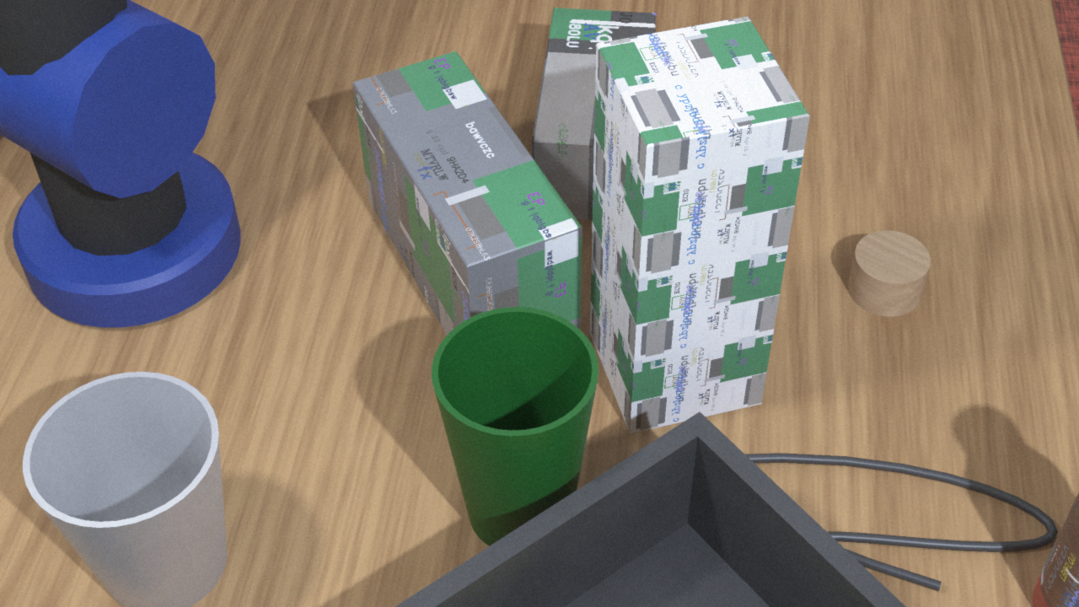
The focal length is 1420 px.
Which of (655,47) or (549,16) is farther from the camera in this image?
(549,16)

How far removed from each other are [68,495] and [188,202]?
21.9 centimetres

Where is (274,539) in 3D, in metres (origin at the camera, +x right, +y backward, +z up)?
(-0.132, -0.708, -0.118)

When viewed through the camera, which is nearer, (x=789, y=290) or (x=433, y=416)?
(x=433, y=416)

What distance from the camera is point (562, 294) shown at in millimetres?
752

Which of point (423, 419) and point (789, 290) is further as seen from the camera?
point (789, 290)

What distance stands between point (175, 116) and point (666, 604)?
0.354 meters

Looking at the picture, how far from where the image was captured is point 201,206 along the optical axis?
0.819 meters

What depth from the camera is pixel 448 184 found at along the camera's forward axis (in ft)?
2.437

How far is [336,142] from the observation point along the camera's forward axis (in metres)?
0.909

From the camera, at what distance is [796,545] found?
2.052ft

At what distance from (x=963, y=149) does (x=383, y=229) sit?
368mm

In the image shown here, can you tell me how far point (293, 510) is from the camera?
0.719m

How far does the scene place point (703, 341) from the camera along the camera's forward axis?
0.708 m

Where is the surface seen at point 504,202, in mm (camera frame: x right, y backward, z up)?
(-18, -733, 52)

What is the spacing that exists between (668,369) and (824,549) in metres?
0.139

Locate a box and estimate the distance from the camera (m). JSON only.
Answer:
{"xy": [464, 196], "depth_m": 0.737}

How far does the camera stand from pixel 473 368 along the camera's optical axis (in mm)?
672
